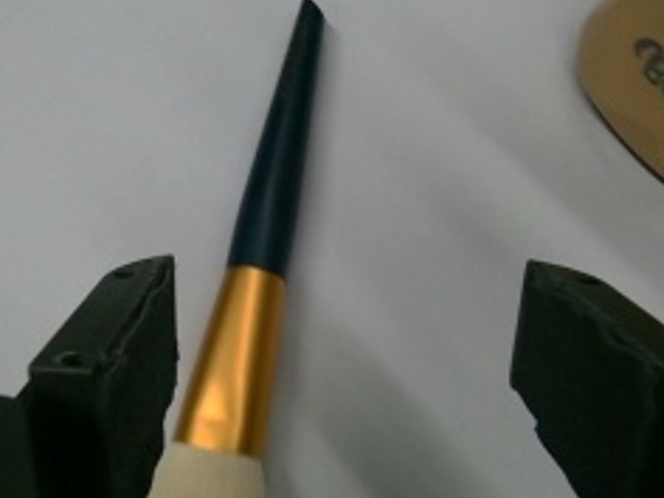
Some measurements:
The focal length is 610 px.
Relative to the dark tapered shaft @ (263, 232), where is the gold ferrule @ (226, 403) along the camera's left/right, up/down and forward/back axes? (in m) left by 0.008 metres / down by 0.042 metres / back by 0.017 metres
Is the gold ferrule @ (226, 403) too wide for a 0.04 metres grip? no
